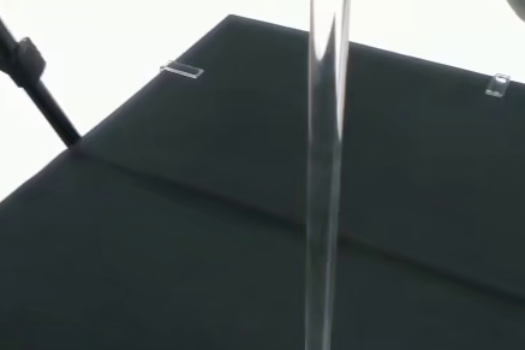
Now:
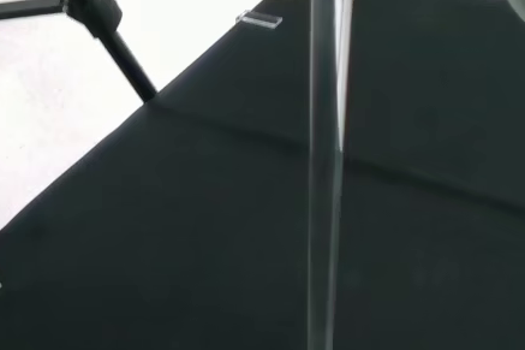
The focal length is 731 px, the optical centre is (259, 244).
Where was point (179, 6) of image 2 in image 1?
[124, 35]
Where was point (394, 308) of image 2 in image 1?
[283, 348]
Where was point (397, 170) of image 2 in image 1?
[296, 218]
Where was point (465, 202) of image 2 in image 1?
[355, 250]
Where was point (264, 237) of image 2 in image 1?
[171, 280]
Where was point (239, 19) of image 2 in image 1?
[163, 69]
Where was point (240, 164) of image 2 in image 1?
[154, 209]
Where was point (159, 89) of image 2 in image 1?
[82, 135]
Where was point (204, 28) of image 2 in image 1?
[149, 58]
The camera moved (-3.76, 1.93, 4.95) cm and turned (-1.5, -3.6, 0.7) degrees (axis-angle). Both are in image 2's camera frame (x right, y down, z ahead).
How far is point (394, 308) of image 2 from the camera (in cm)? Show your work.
In image 1: (283, 348)
Lens distortion: small
Corrected for the turn = (283, 348) rotated by (1.5, 3.6, -0.7) degrees = (330, 328)
Shift in x = 330 - 394 = -64 px
Pixels from centre = 330 - 259 = 71 px
Depth = (focal length * move right - pixels from centre * move ahead) / shift = (731 * (-3.76) - 71 * 4.95) / (-64) = (-2748.56 - 351.45) / (-64) = -3100.01 / (-64) = 48.4 cm
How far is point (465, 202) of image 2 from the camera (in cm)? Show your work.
In image 1: (355, 250)
Lens distortion: small
Corrected for the turn = (355, 250) rotated by (1.5, 3.6, -0.7) degrees = (402, 229)
Shift in x = 402 - 465 = -63 px
Pixels from centre = 402 - 259 = 143 px
Depth = (focal length * move right - pixels from centre * move ahead) / shift = (731 * (-3.76) - 143 * 4.95) / (-63) = (-2748.56 - 707.85) / (-63) = -3456.41 / (-63) = 54.9 cm
